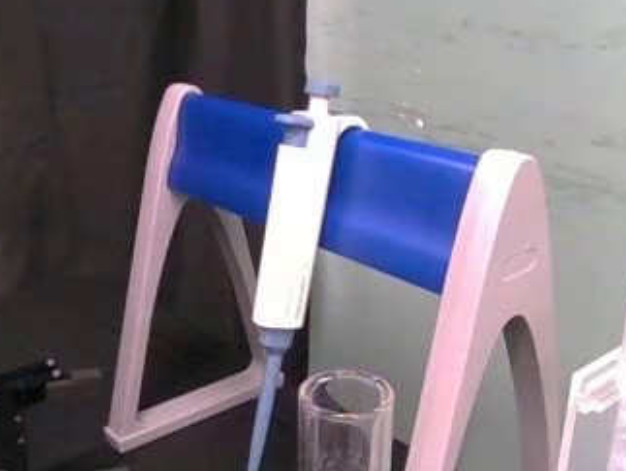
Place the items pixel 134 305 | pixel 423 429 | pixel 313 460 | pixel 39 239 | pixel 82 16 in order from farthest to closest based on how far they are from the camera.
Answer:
pixel 39 239, pixel 82 16, pixel 134 305, pixel 423 429, pixel 313 460

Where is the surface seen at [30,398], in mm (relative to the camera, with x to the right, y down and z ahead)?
(-174, 100, 457)

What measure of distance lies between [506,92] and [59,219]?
51.1cm

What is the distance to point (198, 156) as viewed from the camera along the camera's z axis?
51.9 centimetres

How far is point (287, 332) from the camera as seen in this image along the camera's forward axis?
0.427 meters

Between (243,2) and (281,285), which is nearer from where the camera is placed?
(281,285)

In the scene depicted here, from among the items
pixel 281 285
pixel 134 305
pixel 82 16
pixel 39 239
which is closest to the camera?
pixel 281 285

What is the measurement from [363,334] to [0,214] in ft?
1.590

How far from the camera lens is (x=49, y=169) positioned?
0.837 meters

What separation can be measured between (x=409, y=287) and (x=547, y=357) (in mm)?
539

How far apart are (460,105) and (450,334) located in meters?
0.515

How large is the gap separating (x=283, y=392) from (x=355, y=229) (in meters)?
0.307

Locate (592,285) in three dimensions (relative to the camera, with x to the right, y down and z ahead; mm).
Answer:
(276, 50, 768)

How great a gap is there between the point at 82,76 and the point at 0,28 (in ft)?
0.320

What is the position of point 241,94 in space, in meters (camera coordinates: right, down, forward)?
(-0.086, -0.167, 0.906)

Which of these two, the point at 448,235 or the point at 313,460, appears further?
the point at 448,235

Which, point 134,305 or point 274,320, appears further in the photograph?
point 134,305

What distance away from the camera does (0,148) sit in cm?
79.6

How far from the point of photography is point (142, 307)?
56.6 centimetres

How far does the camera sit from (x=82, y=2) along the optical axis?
798 millimetres

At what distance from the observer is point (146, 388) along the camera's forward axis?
676mm

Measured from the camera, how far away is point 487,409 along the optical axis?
90.7 cm

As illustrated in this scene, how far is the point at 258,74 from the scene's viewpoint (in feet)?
2.970
